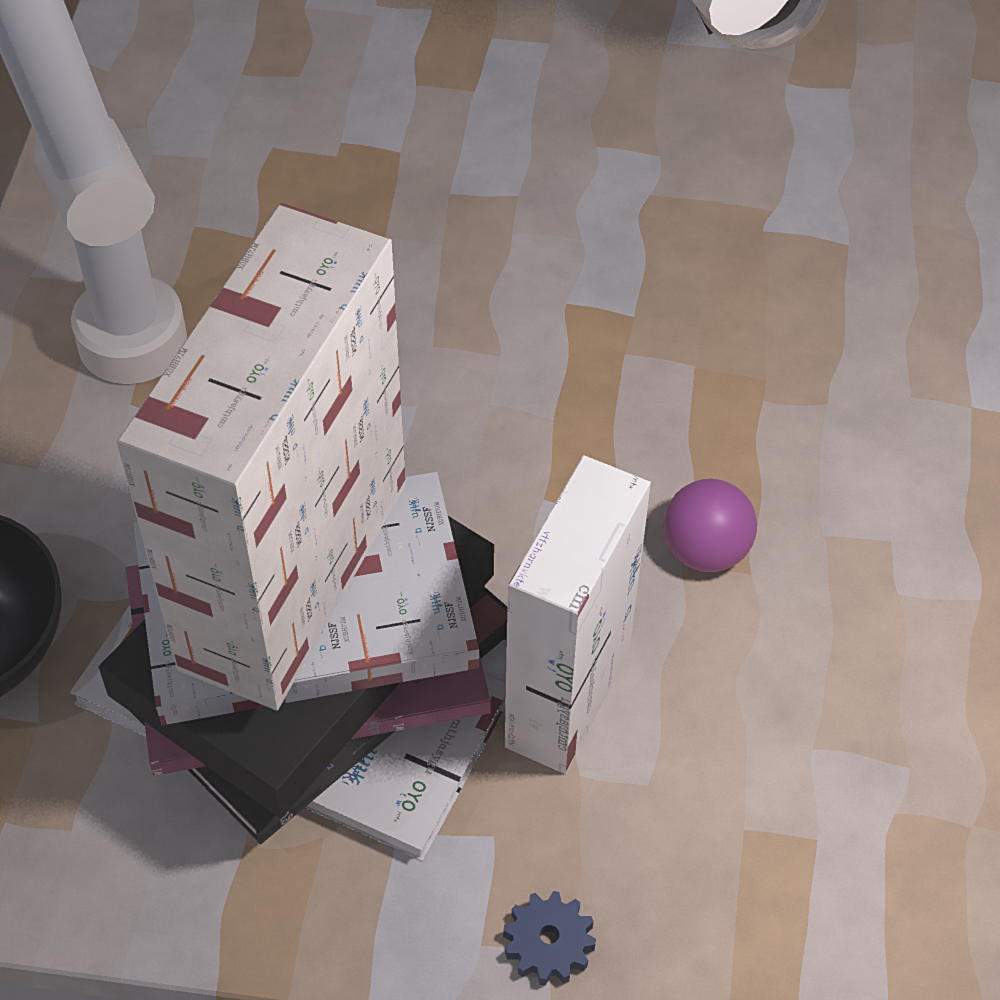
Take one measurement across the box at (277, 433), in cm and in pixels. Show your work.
Real span ≈ 23.2 cm
Opposite edges: (166, 629), (388, 239)
Apparent span = √((388 - 166)² + (629 - 239)²) = 449 px
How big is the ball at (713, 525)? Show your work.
Real span ≈ 5.5 cm
Opposite edges: (663, 525), (756, 525)
Apparent span = 756 - 663 = 93 px
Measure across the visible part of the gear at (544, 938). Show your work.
Real span ≈ 4.2 cm
Opposite edges: (511, 942), (588, 934)
Apparent span = √((588 - 511)² + (942 - 934)²) = 77 px
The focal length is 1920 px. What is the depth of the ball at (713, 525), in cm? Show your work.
Distance from the camera = focal length · real span / apparent span = 1920 · 5.5 / 93 = 113.5 cm
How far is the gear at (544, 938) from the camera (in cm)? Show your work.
Distance from the camera = focal length · real span / apparent span = 1920 · 4.2 / 77 = 104.7 cm
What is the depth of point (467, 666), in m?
1.044
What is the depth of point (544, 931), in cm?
104.6
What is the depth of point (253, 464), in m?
0.849
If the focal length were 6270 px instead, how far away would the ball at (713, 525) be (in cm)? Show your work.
Distance from the camera = focal length · real span / apparent span = 6270 · 5.5 / 93 = 370.8 cm
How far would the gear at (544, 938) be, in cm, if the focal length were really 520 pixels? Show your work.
Distance from the camera = focal length · real span / apparent span = 520 · 4.2 / 77 = 28.4 cm
